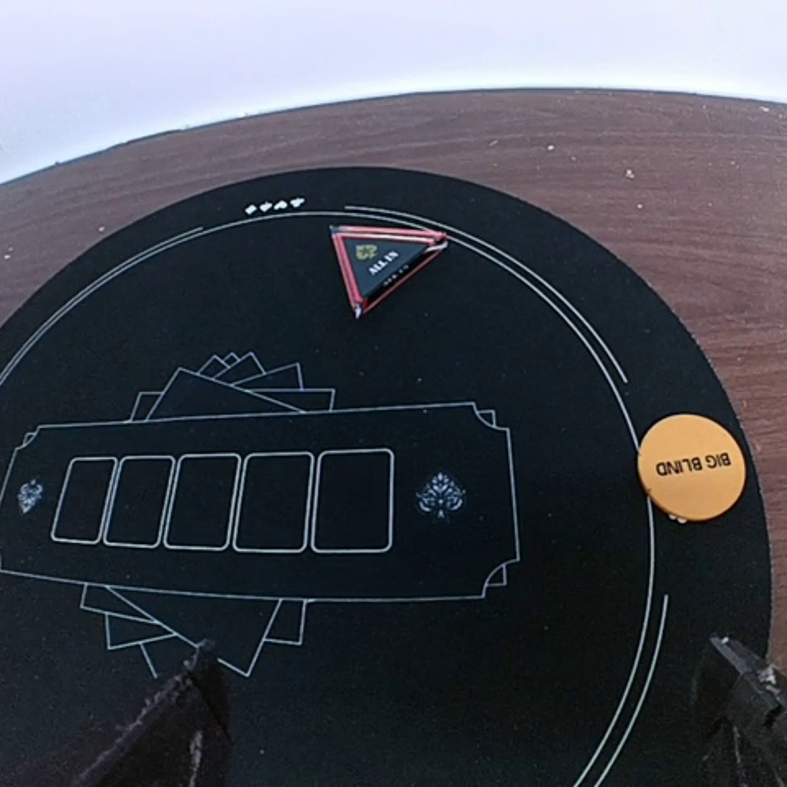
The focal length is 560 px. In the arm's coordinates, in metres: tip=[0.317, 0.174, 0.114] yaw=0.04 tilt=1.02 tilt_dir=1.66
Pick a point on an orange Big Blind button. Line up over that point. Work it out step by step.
Orange Big Blind button: pixel (691, 459)
Spot straight below the gripper: (488, 704)
Gap right in the picture ≈ 0.089 m
Gap up in the picture ≈ 0.093 m
Picture right, in the arm's axes = (cos(yaw), sin(yaw)) = (cos(0.04), sin(0.04)) = (0.999, 0.040)
Picture up, in the arm's axes = (-sin(yaw), cos(yaw)) = (-0.040, 0.999)
Move = gap right × picture right + gap up × picture up = 0.089 × (0.999, 0.040) + 0.093 × (-0.040, 0.999) = (0.085, 0.096) m
New position = tip + move = (0.317, 0.174) + (0.085, 0.096) = (0.402, 0.270) m
Length of the move = √(0.085² + 0.096²) = 0.128 m
Already lined up (within 0.02 m)? 0.128 ≥ 0.02, so no
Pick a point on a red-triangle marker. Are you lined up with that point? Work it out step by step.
Red-triangle marker: pixel (377, 258)
Spot straight below the gripper: (488, 704)
Gap right in the picture ≈ -0.051 m
Gap up in the picture ≈ 0.217 m
Picture right, in the arm's axes = (cos(yaw), sin(yaw)) = (cos(0.04), sin(0.04)) = (0.999, 0.040)
Picture up, in the arm's axes = (-sin(yaw), cos(yaw)) = (-0.040, 0.999)
Move = gap right × picture right + gap up × picture up = -0.051 × (0.999, 0.040) + 0.217 × (-0.040, 0.999) = (-0.060, 0.215) m
New position = tip + move = (0.317, 0.174) + (-0.060, 0.215) = (0.257, 0.389) m
Length of the move = √((-0.060)² + 0.215²) = 0.223 m
Lined up (within 0.02 m)? 0.223 ≥ 0.02, so no
